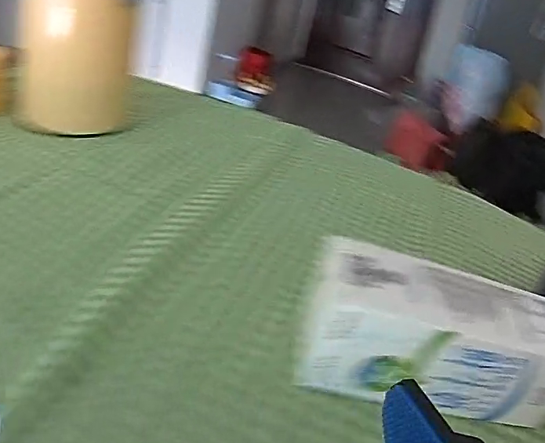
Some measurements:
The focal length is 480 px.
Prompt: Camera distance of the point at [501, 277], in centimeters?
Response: 48.7 centimeters.

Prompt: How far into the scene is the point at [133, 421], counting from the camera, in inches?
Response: 9.4 inches.

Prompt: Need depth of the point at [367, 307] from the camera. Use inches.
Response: 10.2 inches.

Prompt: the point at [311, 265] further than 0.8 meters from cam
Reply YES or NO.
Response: NO.

